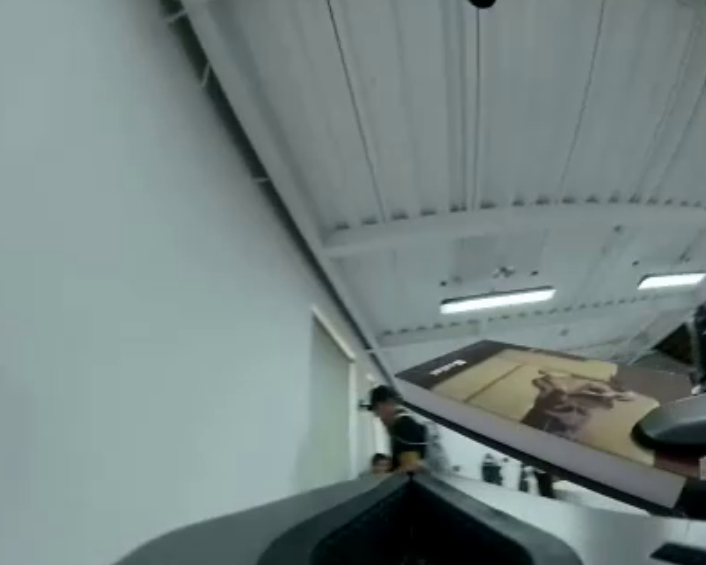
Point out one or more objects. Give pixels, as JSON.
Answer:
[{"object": "book", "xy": [553, 400]}]

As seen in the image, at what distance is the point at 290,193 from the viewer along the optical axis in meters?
1.901

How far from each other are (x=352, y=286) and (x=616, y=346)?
18.870ft

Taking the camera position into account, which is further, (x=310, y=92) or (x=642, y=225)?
(x=642, y=225)

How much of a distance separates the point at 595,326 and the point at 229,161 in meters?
5.280

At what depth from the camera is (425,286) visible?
2.887 m

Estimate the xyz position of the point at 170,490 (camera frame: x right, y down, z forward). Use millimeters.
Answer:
(-738, 731, 775)

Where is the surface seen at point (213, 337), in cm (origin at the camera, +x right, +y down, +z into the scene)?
(-68.4, 24.4, 127.5)

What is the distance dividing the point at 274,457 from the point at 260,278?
3.702ft

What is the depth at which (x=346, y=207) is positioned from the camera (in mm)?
2176

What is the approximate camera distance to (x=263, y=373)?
5.234 feet

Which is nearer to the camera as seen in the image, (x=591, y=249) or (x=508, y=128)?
(x=508, y=128)

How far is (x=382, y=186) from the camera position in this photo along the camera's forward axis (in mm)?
2006

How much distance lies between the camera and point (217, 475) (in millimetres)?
1011

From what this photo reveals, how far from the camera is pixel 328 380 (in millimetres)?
2583

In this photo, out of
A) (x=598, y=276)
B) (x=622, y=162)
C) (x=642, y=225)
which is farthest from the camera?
(x=598, y=276)

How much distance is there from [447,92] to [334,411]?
8.999ft

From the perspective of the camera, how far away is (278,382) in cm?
170.4
